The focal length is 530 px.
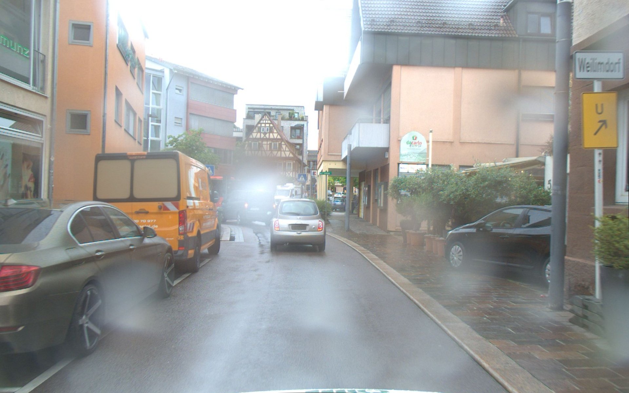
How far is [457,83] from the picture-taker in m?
23.7

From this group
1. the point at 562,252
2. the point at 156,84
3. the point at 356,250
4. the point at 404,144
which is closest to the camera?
the point at 562,252

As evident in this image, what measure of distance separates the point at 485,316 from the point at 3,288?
200 inches

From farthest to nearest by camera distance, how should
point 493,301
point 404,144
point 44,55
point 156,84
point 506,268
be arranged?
point 156,84
point 404,144
point 44,55
point 506,268
point 493,301

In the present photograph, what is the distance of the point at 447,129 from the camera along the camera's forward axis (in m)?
23.7

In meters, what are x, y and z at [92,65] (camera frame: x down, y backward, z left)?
(-4.09, -17.68, 7.59)

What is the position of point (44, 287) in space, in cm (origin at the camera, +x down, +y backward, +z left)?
(75, -446, 232)

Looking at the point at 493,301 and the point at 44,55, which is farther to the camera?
the point at 44,55

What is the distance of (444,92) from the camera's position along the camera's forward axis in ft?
77.8

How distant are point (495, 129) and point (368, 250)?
11491 millimetres

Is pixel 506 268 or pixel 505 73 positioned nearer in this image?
pixel 506 268

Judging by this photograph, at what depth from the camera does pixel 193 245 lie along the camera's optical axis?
33.0 feet

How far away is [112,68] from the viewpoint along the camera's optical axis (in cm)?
1960

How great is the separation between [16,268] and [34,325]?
461 mm

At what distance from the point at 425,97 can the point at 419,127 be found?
4.39 ft

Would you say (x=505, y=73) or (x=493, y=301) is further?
(x=505, y=73)

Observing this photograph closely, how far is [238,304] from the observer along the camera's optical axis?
7.51 meters

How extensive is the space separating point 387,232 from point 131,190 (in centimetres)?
1597

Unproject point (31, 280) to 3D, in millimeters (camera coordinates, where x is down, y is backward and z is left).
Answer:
(679, -4346, 2366)

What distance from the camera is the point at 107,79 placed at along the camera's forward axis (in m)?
18.1

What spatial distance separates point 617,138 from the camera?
6.07 metres

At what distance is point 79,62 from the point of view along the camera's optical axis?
1764 cm

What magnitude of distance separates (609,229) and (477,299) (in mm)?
2467
